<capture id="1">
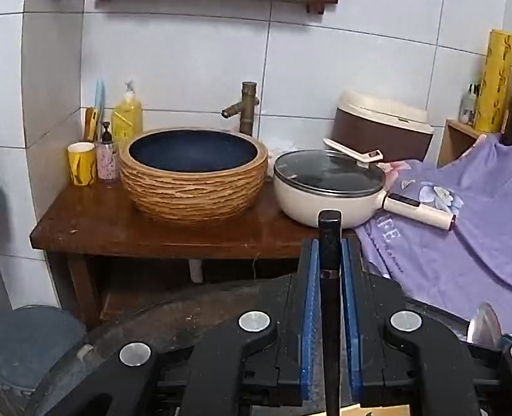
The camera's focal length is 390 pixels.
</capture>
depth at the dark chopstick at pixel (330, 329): 12.1 centimetres.
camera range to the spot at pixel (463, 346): 6.6 centimetres.
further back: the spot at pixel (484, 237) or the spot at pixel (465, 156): The spot at pixel (465, 156).
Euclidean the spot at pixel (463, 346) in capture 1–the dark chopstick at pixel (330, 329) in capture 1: 5.9 centimetres.
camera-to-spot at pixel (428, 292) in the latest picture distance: 84.1 centimetres.
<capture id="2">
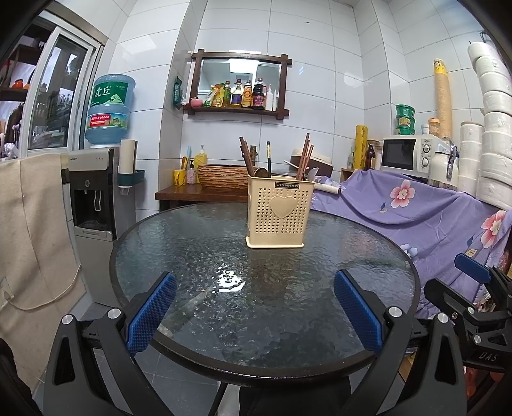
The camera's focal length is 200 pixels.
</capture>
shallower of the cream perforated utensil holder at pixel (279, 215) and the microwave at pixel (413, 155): The cream perforated utensil holder.
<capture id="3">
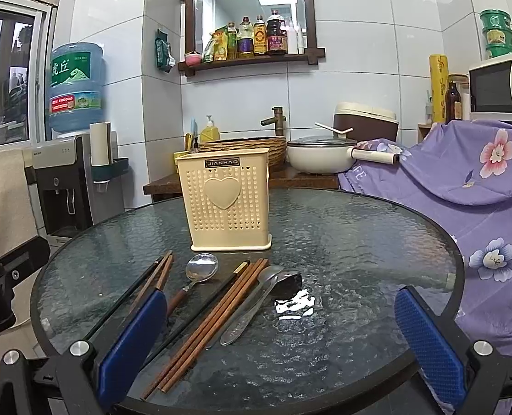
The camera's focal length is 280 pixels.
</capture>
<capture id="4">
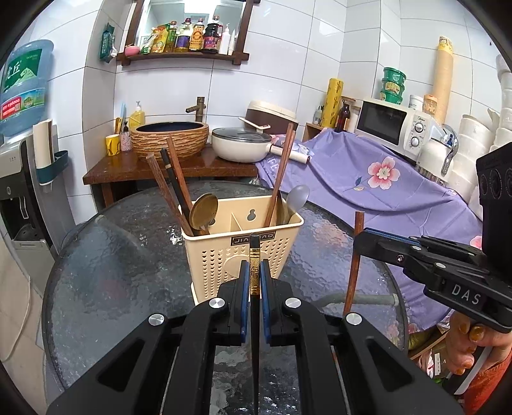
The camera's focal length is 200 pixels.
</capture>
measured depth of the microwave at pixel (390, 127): 74.5 centimetres.
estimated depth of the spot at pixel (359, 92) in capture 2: 130.9 centimetres.
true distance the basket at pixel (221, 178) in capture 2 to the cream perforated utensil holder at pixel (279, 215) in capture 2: 67.5 centimetres.
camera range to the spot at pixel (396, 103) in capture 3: 128.0 centimetres.
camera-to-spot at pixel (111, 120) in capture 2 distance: 69.9 centimetres.
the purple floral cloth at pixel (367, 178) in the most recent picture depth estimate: 78.5 centimetres.
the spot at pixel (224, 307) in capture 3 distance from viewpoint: 29.8 centimetres.
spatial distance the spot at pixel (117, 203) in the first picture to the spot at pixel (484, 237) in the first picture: 94.4 centimetres.
